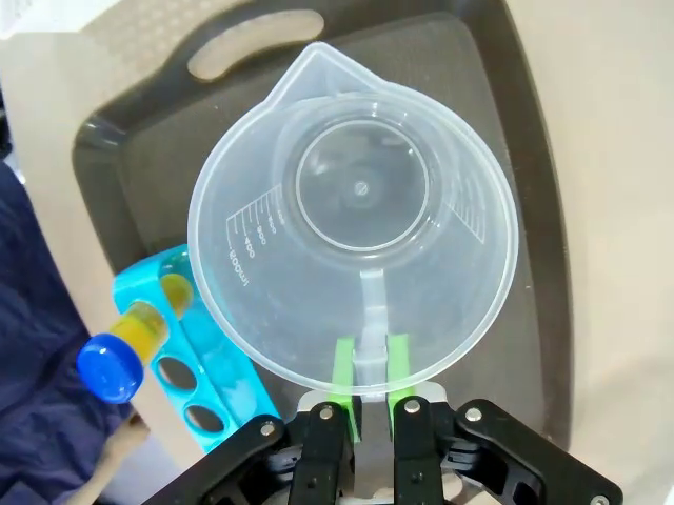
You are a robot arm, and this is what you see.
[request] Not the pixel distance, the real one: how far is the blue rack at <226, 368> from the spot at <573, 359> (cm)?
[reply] approx. 24.1 cm
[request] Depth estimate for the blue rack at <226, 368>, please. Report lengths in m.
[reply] approx. 0.239 m
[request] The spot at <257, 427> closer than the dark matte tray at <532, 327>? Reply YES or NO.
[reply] YES
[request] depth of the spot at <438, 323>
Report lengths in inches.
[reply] approx. 5.2 in
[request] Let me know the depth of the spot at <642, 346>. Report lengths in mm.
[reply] approx. 259 mm
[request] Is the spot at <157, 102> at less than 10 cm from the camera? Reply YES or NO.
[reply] NO
